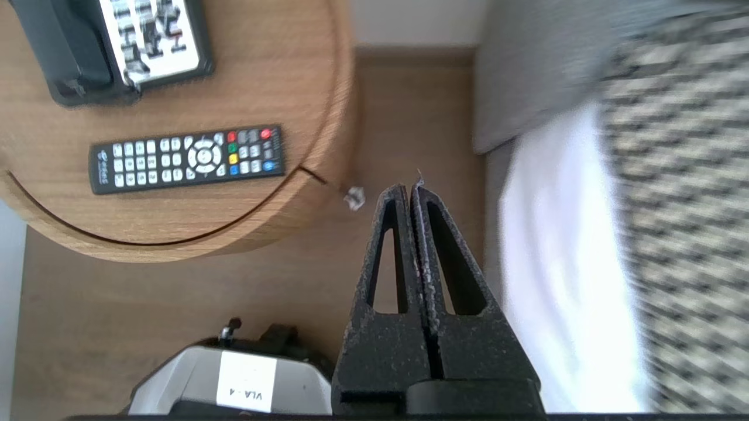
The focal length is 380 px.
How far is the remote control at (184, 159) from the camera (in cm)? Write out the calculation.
True size ≈ 20.8 cm
Edge pixels: (89, 170), (282, 149)
Size in pixels = √((282 − 89)² + (170 − 149)²) = 194 px
Depth = focal length × true size ÷ size in pixels = 380 × 20.8 ÷ 194 = 40.7 cm
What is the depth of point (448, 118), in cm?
95.4
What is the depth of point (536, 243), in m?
0.479
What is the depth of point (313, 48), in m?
0.400
